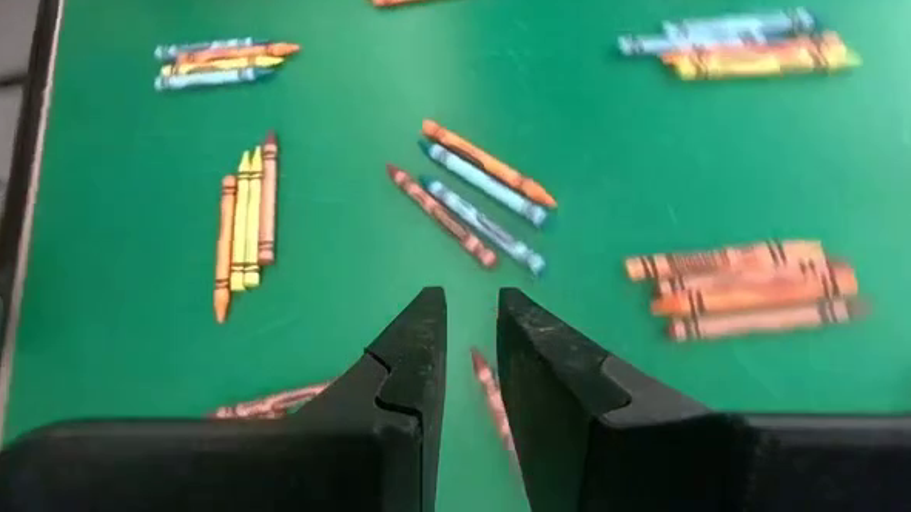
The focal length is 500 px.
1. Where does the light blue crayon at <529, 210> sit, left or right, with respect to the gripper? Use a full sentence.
To bring the tool in line with the light blue crayon at <529, 210>, nudge it right.
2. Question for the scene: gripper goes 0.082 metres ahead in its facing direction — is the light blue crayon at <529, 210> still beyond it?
yes
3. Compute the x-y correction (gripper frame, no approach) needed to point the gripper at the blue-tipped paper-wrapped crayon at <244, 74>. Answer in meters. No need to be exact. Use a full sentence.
Aligning the claw with the blue-tipped paper-wrapped crayon at <244, 74> in the gripper's own frame takes 0.14 metres to the left and 0.03 metres up.
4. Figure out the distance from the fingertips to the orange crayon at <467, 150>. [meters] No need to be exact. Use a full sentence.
The Euclidean distance from the gripper fingertips to the orange crayon at <467, 150> is 0.19 metres.
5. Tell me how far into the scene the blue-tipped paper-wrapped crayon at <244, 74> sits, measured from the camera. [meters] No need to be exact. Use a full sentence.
From the viewpoint of this photo, the blue-tipped paper-wrapped crayon at <244, 74> is 0.35 metres away.
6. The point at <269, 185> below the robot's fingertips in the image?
No.
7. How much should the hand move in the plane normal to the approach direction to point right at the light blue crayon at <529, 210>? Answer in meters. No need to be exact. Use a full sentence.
The in-plane displacement from the gripper axis to the light blue crayon at <529, 210> amounts to 0.04 metres to the right and 0.03 metres down.
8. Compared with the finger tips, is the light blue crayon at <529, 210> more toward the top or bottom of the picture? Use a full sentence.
The light blue crayon at <529, 210> is closer to the top edge than the finger tips.
